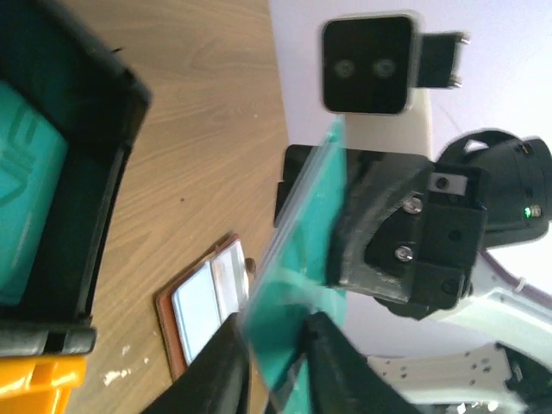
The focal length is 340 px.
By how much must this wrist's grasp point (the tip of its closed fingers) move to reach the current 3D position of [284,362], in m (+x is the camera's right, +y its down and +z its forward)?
(0.002, 0.002, -0.014)

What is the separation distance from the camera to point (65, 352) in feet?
0.372

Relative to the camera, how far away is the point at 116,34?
246mm

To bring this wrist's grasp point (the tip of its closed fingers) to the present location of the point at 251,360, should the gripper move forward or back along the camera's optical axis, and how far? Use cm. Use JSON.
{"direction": "back", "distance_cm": 2.4}

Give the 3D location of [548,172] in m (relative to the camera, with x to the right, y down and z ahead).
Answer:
(0.162, -0.023, 0.197)

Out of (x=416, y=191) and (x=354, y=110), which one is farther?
(x=354, y=110)

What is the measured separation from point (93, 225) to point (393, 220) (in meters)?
0.146

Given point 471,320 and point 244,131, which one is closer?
point 471,320

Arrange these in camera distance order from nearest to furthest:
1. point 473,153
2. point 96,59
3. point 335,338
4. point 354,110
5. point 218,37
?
point 335,338, point 96,59, point 354,110, point 473,153, point 218,37

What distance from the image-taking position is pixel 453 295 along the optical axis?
0.493ft

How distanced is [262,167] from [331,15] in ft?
1.040

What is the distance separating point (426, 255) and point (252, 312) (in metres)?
0.122

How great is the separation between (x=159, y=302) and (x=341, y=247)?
221 millimetres

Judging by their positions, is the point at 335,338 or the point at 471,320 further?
the point at 471,320

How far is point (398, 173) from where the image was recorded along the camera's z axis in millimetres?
130

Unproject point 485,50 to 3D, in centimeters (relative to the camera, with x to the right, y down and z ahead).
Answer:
(35.0, -26.6, 55.6)

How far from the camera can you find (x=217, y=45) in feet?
1.304

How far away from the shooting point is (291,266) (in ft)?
0.260

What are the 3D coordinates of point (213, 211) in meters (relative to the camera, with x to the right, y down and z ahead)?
(-0.067, 0.001, 0.374)

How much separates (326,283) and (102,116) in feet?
0.467

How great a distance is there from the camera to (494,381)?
0.394 metres

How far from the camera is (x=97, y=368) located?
22.0 centimetres

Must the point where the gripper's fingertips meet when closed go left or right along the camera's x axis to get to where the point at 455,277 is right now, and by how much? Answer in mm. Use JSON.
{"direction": "right", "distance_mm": 80}

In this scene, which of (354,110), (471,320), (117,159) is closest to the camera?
(354,110)

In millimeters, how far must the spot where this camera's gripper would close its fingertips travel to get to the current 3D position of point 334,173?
47

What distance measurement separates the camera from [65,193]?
0.181m

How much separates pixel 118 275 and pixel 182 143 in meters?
0.139
